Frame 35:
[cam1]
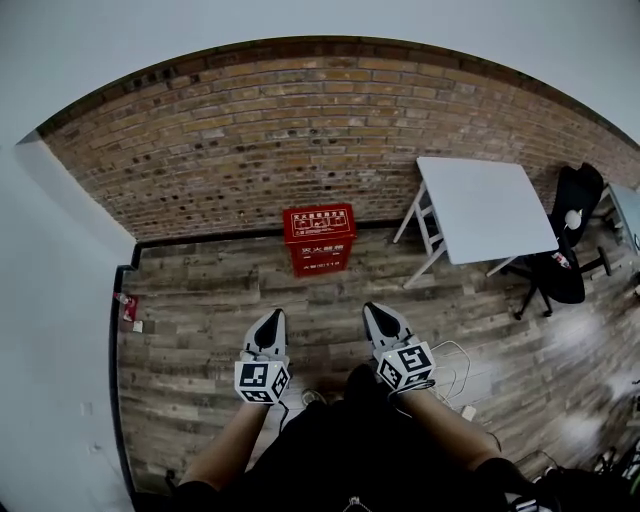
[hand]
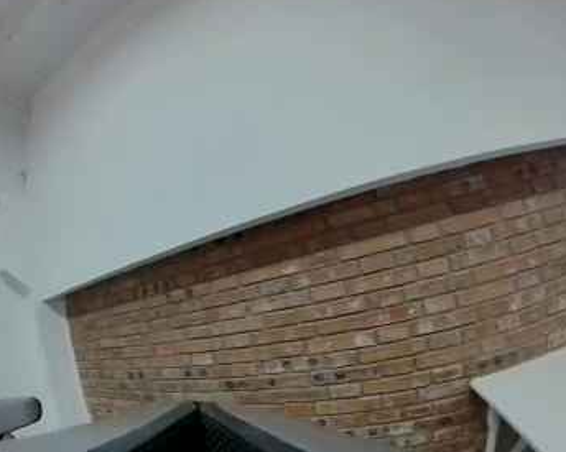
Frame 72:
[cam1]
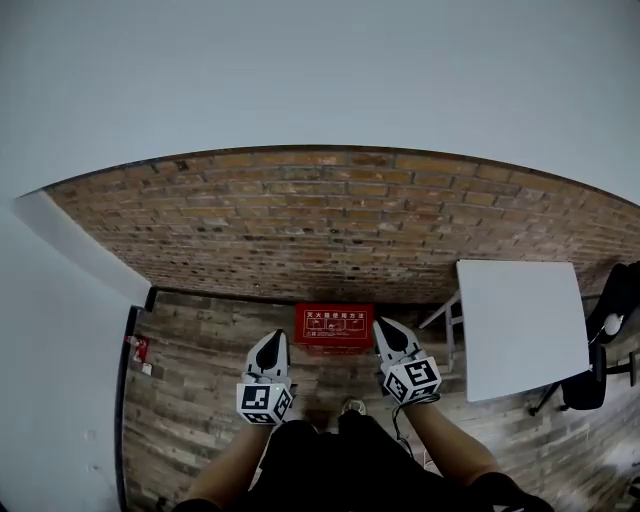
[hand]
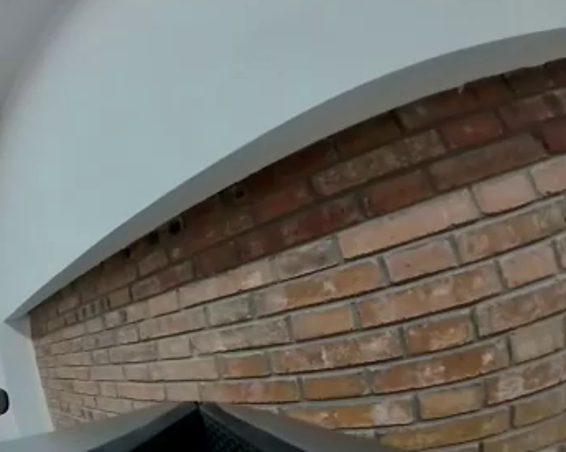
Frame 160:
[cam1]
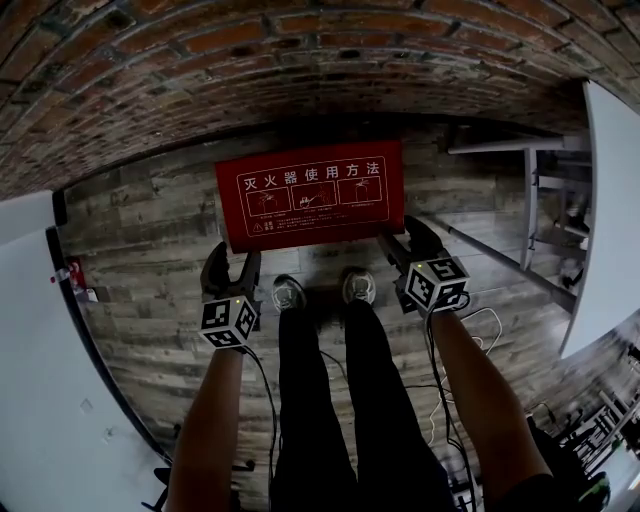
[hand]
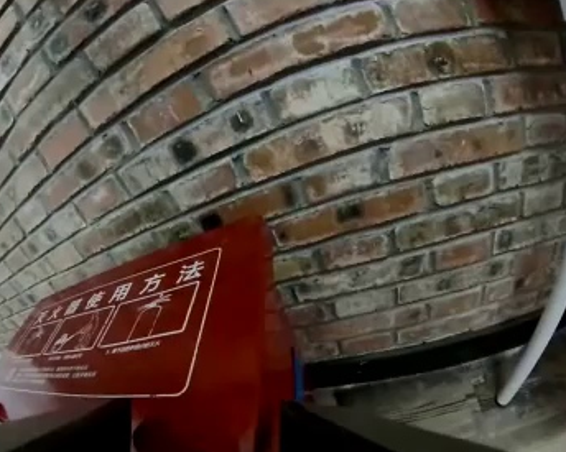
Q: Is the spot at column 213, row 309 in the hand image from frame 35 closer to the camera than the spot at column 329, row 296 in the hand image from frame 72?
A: No
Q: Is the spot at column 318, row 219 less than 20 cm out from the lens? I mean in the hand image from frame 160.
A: No
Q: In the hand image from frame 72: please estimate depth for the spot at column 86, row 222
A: About 44.8 cm
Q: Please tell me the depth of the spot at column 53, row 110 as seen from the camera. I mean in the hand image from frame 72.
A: About 57.8 cm
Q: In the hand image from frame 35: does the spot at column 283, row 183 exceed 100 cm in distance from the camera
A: No
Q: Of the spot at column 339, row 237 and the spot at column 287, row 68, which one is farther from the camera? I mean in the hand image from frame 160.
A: The spot at column 339, row 237
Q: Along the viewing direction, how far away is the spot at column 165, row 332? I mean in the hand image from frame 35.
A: About 91.6 cm
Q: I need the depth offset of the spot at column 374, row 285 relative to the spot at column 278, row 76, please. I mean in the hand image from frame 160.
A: About 14.0 cm
